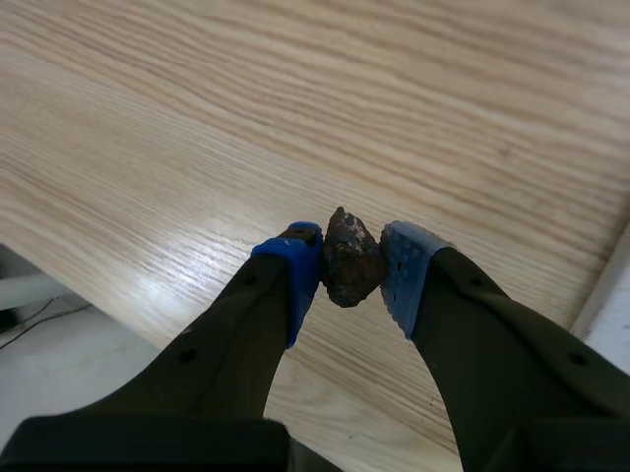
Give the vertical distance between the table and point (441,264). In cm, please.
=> It's 3.8 cm up.
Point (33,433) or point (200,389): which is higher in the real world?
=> It's point (33,433).
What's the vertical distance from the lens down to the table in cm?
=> The camera is at 14.6 cm.
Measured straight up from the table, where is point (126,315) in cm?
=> Its height is 0.0 cm.
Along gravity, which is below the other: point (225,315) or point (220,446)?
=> Point (225,315) is lower.
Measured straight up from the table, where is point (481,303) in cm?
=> It's 5.0 cm up.
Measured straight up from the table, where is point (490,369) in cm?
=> It's 5.5 cm up.
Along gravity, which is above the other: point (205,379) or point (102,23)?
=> It's point (205,379).
